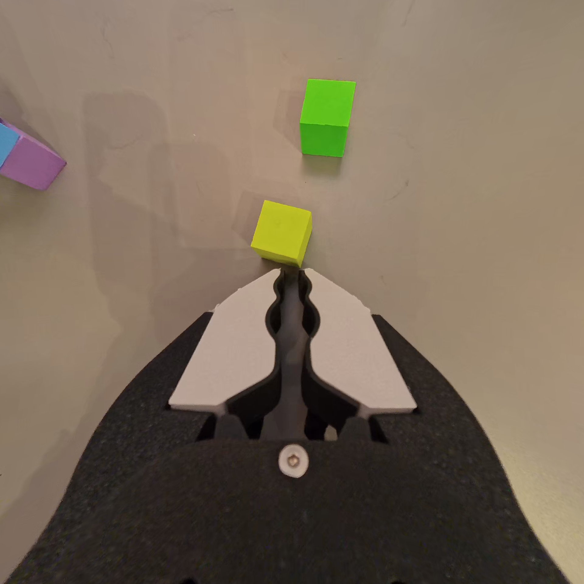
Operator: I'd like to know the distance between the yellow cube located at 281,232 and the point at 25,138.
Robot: It's about 16.2 cm.
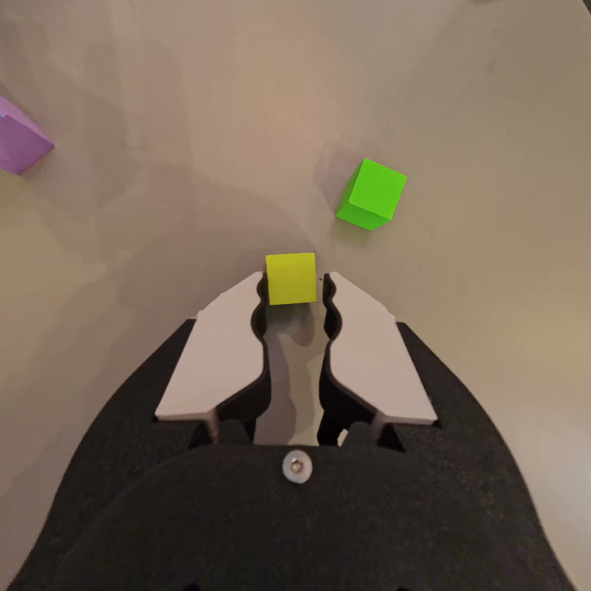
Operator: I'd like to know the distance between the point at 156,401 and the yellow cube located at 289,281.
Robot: It's about 7.8 cm.
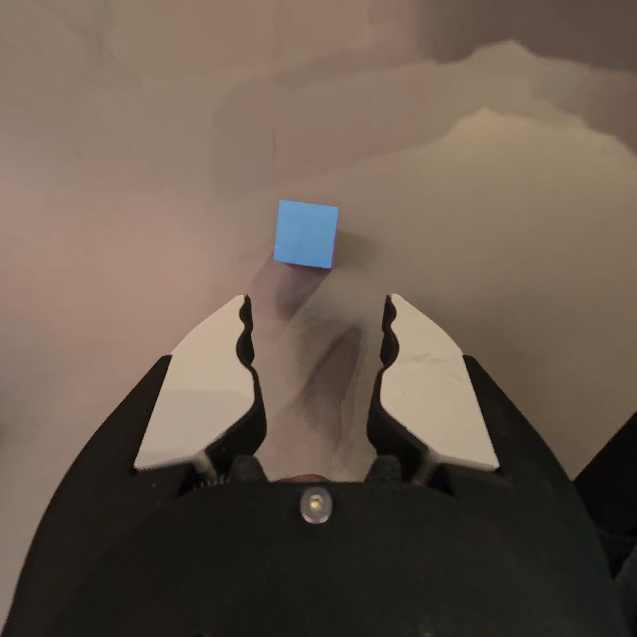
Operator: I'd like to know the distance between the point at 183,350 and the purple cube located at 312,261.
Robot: It's about 6.0 cm.
